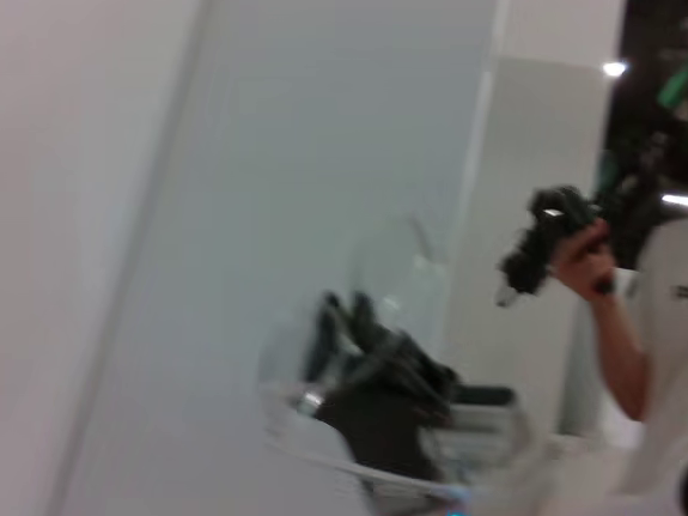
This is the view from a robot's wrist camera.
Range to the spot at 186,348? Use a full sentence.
The camera sees the spot at 186,348 at a depth of 85.9 cm.

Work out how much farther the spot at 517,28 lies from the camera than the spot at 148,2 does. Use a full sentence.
The camera's distance to the spot at 517,28 is greater than its distance to the spot at 148,2 by 141.1 cm.

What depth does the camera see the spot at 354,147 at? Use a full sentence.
The distance between the camera and the spot at 354,147 comes out to 91.3 cm.

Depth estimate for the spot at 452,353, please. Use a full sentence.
The z-distance from the camera to the spot at 452,353 is 202.0 cm.

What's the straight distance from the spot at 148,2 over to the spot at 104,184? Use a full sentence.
The 3D distance between the spot at 148,2 and the spot at 104,184 comes to 21.0 cm.

